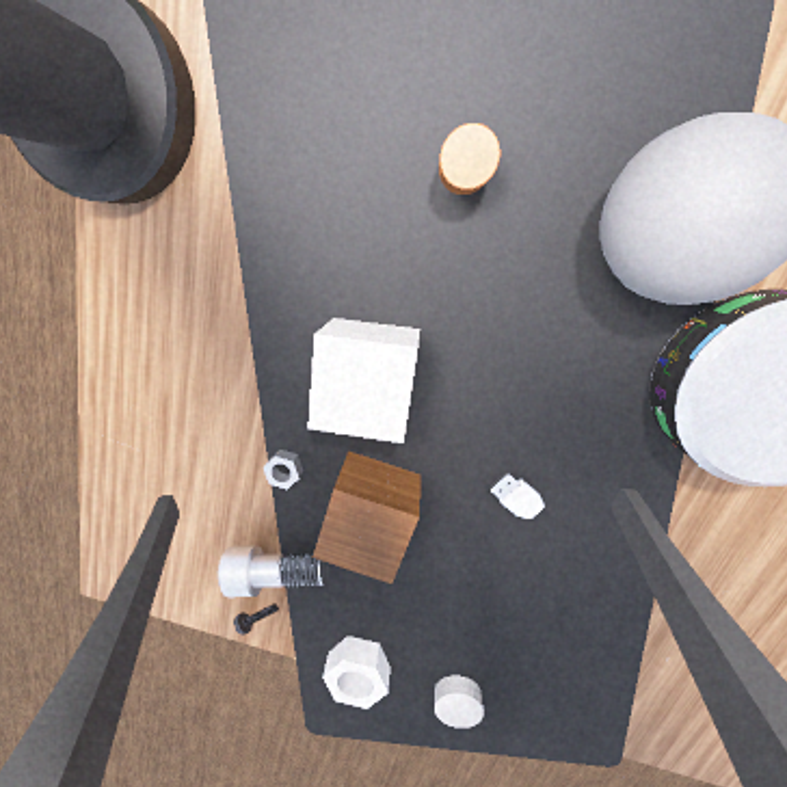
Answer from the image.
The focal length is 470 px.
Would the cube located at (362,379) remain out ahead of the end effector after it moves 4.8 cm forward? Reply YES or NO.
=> YES
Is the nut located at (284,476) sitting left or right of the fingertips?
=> Left
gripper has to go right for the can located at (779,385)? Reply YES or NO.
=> YES
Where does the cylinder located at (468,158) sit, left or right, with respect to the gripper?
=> Right
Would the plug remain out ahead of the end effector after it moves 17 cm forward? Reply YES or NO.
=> NO
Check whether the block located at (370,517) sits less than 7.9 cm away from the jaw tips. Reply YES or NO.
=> NO
